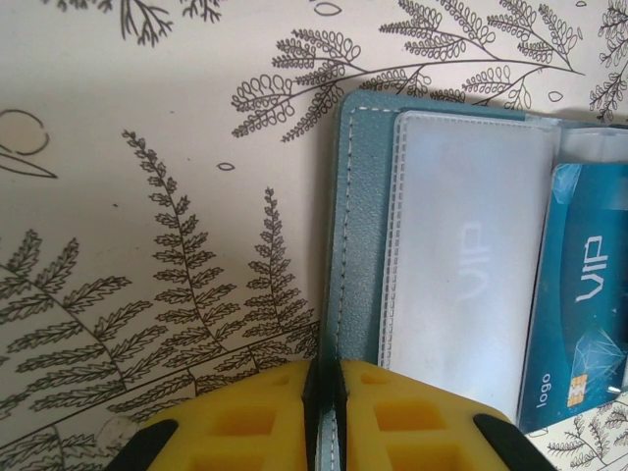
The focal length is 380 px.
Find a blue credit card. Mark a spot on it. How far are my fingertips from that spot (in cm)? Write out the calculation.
Where the fingertips would meet: at (324, 376), depth ≈ 9.4 cm
Blue credit card: at (576, 343), depth ≈ 12.0 cm
Ahead = object depth - fingertip depth = 12.0 - 9.4 = 2.6 cm
Right of the fingertips ≈ 8.1 cm
Down from the fingertips ≈ 0.0 cm
Straight-line distance = √(ahead² + right² + down²) = √(2.6² + 8.1² + 0.0²) = 8.5 cm
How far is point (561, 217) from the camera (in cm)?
10.7
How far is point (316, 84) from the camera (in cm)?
8.2
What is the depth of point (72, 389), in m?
0.071
